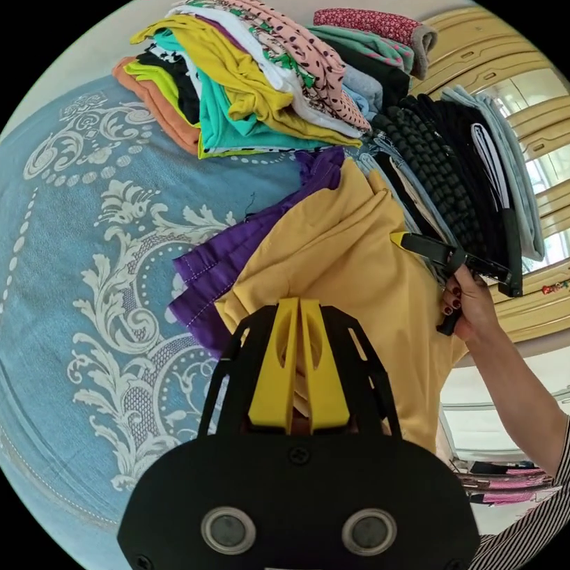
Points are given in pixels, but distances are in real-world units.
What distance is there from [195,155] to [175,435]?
1.069 ft

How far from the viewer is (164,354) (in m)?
0.147

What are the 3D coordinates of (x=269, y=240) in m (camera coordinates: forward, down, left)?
(0.188, -0.044, 0.015)

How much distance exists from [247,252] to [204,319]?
0.075 m

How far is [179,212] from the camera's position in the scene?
194 mm

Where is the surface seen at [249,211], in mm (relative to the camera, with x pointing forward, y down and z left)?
(237, -92, 45)

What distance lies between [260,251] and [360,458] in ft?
0.558

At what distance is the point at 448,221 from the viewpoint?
32.5cm

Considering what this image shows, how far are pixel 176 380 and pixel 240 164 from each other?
0.927 ft

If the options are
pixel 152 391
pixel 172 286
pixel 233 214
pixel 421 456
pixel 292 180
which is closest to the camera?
pixel 421 456

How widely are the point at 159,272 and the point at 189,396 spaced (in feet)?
0.382

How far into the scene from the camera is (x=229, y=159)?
254 mm

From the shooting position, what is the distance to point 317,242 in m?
0.196

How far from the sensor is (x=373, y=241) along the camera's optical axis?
0.755 ft

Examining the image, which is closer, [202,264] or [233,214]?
[202,264]

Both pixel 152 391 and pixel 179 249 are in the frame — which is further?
pixel 179 249

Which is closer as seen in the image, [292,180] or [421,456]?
[421,456]

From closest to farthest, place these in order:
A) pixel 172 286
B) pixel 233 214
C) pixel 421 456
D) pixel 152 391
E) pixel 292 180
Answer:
pixel 421 456 < pixel 152 391 < pixel 172 286 < pixel 233 214 < pixel 292 180

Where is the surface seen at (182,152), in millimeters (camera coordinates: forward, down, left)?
(220, -184, 142)

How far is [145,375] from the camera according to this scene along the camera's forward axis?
13.3 cm

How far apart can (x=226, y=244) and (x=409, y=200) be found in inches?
16.82

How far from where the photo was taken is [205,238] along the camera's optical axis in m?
0.199

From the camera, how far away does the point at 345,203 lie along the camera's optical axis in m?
0.234
